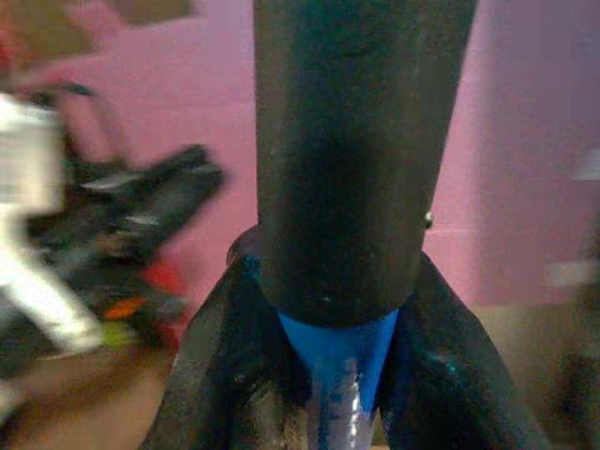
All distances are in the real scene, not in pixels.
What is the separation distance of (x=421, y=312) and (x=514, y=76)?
0.323 metres

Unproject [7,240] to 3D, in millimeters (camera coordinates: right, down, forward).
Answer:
(-105, 8, 134)

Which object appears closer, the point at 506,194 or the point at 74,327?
the point at 74,327

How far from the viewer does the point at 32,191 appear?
0.134 metres

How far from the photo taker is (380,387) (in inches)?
2.77

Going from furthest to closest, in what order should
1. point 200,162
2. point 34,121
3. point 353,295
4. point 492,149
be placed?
point 492,149
point 200,162
point 34,121
point 353,295

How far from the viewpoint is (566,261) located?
0.402 metres

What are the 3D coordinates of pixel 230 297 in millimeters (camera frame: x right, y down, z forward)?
(-13, 14, 66)

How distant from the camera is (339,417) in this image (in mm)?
71

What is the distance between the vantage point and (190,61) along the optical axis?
14.17 inches

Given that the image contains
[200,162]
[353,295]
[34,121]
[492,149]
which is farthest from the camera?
[492,149]

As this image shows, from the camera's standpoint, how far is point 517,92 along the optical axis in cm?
32.0

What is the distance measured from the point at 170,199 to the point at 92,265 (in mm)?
43

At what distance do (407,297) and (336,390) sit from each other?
21 millimetres

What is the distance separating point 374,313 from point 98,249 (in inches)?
5.58

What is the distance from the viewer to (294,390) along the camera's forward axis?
68 mm

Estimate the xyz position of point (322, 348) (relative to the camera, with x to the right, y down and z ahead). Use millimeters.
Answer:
(3, 21, 61)

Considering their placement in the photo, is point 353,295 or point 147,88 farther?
point 147,88

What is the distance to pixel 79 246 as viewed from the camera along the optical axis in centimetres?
15.7

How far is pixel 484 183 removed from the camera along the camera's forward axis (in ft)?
1.214

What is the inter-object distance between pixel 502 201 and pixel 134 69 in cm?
38.6

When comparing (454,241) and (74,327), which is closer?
(74,327)
